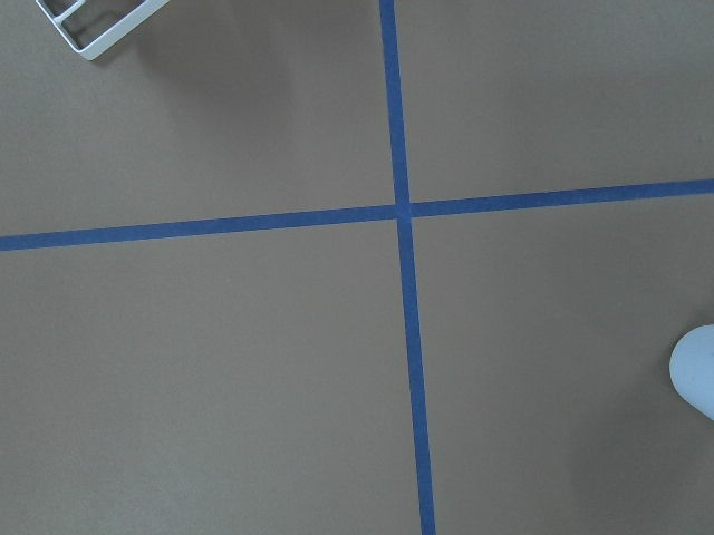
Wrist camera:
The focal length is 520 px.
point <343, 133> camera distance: 13.9in.
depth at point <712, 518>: 14.2in.
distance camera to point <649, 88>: 13.7in.
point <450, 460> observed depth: 14.2in.
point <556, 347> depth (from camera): 14.0in.
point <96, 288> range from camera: 14.1in.
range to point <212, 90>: 13.9in.
